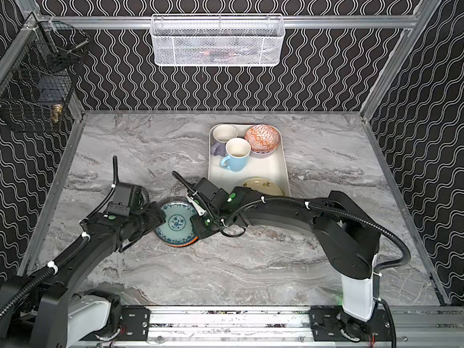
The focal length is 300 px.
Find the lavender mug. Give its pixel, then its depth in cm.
(222, 133), 107.8 cm
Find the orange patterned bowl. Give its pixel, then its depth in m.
(261, 138), 1.086 m
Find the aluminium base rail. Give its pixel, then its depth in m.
(192, 327), 0.765 m
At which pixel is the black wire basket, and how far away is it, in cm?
(31, 93), 94.8 cm
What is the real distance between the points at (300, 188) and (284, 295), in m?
0.34
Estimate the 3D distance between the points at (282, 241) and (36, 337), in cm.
67.0
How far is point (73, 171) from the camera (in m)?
1.05
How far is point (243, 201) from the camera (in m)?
0.65
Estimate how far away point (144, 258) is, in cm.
86.6
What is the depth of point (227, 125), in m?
1.07
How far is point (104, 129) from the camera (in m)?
1.17
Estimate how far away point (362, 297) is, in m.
0.59
